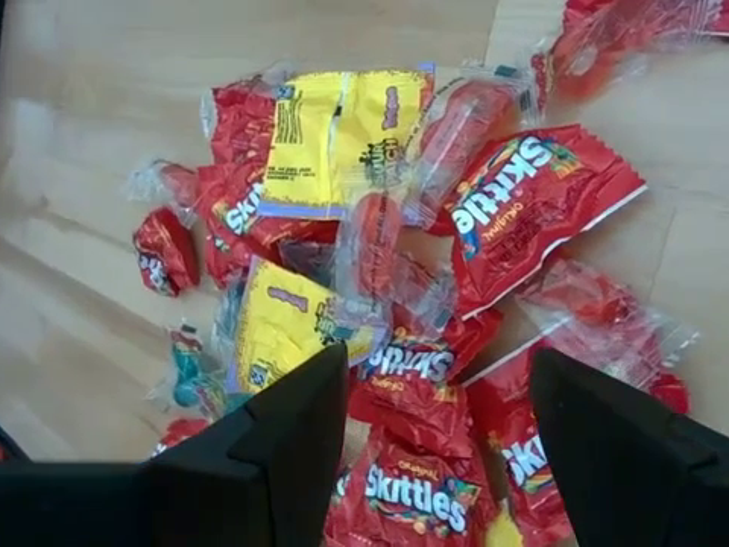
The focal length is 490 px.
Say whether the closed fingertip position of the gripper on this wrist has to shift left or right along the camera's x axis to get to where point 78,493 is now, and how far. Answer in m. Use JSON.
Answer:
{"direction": "left", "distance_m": 0.038}

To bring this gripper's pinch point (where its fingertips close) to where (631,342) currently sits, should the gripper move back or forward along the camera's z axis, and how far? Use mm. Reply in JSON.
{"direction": "forward", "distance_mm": 60}

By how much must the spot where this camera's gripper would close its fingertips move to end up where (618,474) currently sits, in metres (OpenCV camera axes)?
(0.020, 0.011, -0.039)

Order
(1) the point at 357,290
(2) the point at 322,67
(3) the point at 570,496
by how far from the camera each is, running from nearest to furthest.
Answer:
(3) the point at 570,496, (1) the point at 357,290, (2) the point at 322,67

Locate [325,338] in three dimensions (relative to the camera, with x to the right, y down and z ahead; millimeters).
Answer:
(-18, 31, 234)

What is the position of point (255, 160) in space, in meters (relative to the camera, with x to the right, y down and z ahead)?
(-0.058, -0.060, 0.267)

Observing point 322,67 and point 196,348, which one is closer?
point 322,67

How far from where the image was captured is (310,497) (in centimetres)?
7.6

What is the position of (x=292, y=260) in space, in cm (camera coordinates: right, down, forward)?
(-3.5, -0.6, 24.7)

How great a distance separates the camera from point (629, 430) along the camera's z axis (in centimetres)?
6.7

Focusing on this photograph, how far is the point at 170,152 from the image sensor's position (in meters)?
0.354

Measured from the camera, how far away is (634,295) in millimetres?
174

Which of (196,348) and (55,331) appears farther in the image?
(55,331)

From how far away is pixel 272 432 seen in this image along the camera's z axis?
0.066 metres

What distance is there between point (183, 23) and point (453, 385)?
1.019 feet

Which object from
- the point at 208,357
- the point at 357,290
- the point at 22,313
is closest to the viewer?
the point at 357,290

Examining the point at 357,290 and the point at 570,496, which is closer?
the point at 570,496

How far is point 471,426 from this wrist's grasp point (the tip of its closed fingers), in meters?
0.106

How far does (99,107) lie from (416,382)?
1.194ft

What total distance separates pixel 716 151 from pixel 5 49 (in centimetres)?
64.4

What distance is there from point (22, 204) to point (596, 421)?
571 millimetres

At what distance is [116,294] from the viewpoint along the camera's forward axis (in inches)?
15.42

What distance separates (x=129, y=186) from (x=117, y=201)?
0.072 feet

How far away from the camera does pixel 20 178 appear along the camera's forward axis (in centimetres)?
50.1

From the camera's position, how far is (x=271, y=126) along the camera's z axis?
0.275m

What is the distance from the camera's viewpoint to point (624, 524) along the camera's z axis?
68 millimetres

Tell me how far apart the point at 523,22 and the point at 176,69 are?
0.816ft
